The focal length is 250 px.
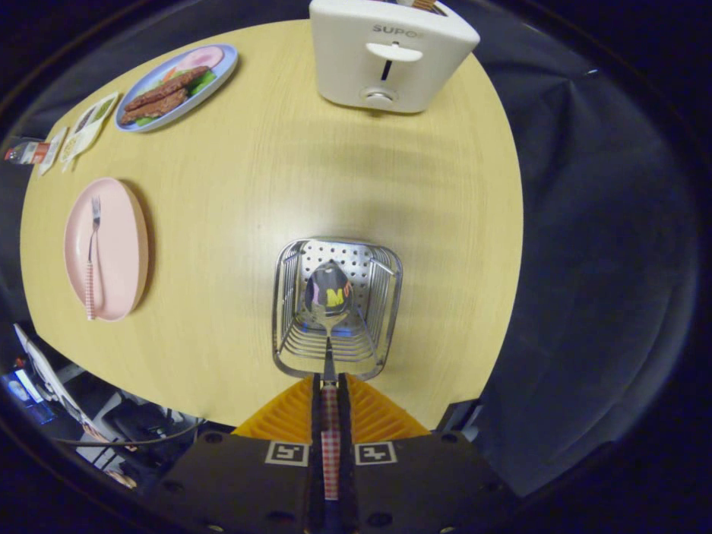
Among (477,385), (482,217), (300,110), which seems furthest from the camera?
(477,385)

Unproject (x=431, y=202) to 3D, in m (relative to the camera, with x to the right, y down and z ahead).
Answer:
(0.085, -0.082, 0.254)

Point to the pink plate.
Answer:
(118, 244)

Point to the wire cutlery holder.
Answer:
(286, 298)

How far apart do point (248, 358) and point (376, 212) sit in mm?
239

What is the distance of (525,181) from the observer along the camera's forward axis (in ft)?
0.992

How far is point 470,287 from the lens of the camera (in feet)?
0.893

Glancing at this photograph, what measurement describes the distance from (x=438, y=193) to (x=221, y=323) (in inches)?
11.71

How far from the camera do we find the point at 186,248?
0.226m

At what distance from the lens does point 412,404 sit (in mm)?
282

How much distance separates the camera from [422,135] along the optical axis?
242mm

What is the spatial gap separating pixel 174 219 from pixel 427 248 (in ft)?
0.952

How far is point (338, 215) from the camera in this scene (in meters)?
0.243

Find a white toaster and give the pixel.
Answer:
(388,58)

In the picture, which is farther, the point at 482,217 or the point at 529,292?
the point at 529,292

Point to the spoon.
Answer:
(328,301)

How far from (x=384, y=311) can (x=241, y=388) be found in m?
0.213

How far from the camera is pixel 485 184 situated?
0.260 metres

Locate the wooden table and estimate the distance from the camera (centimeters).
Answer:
[301,161], 23.1 centimeters

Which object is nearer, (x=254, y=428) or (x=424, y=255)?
(x=254, y=428)

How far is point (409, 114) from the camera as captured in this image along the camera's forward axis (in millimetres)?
236

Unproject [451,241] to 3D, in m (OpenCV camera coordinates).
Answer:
(0.109, -0.034, 0.262)
